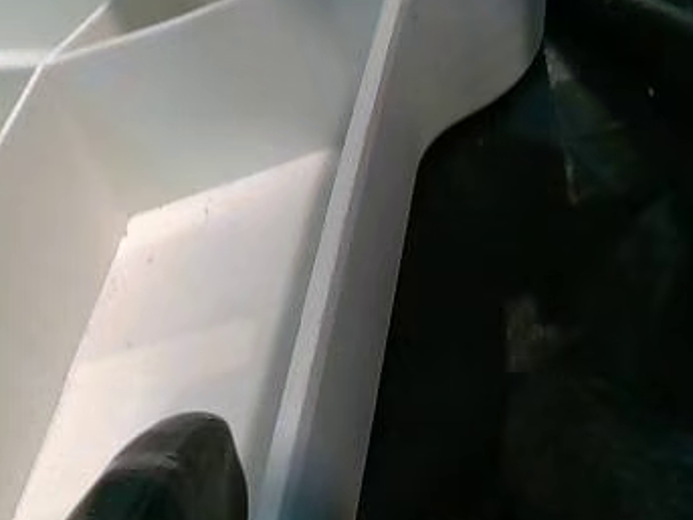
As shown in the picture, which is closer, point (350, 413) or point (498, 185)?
point (350, 413)

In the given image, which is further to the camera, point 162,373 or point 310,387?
point 162,373

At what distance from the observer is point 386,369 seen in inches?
5.35

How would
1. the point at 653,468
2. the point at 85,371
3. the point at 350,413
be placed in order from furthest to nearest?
the point at 85,371
the point at 350,413
the point at 653,468

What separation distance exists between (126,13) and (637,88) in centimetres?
10.4

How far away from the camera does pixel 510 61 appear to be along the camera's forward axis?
0.170m

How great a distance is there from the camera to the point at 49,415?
14.8 centimetres

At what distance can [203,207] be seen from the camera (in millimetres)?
172

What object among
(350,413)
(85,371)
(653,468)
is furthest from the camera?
(85,371)

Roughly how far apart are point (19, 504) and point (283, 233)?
68mm

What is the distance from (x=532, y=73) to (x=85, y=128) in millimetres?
95

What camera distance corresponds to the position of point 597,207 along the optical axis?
0.510 feet

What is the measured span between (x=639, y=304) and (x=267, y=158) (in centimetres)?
7.6

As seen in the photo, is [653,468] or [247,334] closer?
[653,468]

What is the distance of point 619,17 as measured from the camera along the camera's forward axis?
0.612ft

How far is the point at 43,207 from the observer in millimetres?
147

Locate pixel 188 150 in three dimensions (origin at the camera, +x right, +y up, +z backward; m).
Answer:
(-0.031, 0.021, -0.164)

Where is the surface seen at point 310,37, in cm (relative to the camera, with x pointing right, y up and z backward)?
(-0.7, 4.0, -15.4)

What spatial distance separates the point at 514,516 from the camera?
0.109m

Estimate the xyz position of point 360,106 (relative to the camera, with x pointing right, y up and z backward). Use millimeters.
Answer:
(2, 24, -136)

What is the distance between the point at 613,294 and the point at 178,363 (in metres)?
0.077

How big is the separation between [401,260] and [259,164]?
3.8cm

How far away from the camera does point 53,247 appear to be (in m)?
0.152
